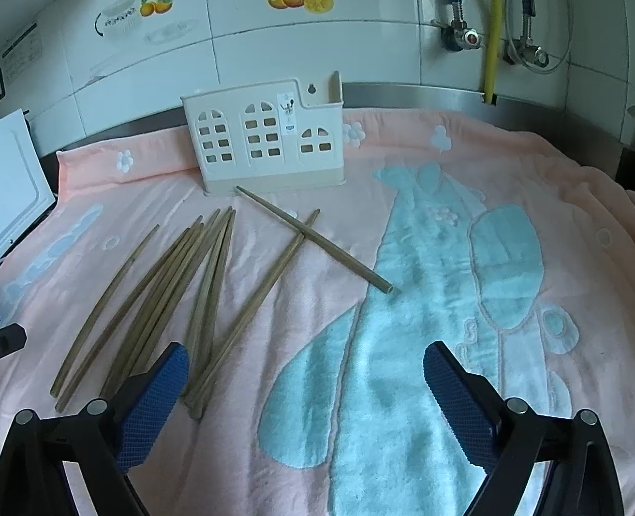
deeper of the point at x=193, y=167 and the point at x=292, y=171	the point at x=193, y=167
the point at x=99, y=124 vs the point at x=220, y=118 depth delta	0.129 meters
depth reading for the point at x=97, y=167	0.451 meters
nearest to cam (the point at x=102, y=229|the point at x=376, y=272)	the point at x=376, y=272
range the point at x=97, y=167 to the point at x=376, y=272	0.560 meters
